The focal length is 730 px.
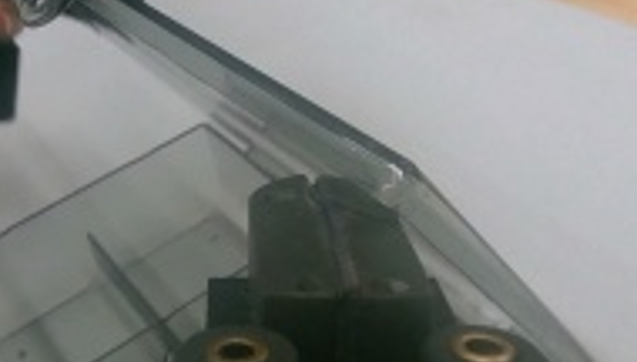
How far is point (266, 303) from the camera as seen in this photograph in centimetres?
8.0

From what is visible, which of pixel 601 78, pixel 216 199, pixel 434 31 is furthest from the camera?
pixel 434 31

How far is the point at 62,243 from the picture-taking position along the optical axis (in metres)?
0.255

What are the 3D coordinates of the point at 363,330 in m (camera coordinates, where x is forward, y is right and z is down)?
(0.079, 0.005, 0.016)

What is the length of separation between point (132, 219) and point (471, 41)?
8.51 inches

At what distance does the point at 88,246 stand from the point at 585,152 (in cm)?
20.8

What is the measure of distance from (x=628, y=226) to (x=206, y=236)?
164 mm

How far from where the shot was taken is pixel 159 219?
279 millimetres

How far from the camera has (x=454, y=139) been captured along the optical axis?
338 mm

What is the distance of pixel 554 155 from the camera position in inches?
12.65

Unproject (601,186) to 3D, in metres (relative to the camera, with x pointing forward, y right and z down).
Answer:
(0.304, 0.113, 0.003)

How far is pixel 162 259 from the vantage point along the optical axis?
0.289 m

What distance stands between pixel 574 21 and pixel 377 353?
14.25 inches

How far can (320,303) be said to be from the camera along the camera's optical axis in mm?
79

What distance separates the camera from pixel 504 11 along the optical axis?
0.419 meters

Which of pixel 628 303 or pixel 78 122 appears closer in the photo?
pixel 628 303

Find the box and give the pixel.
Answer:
[55,330]

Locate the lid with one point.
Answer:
[256,122]

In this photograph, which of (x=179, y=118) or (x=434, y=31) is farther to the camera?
(x=434, y=31)
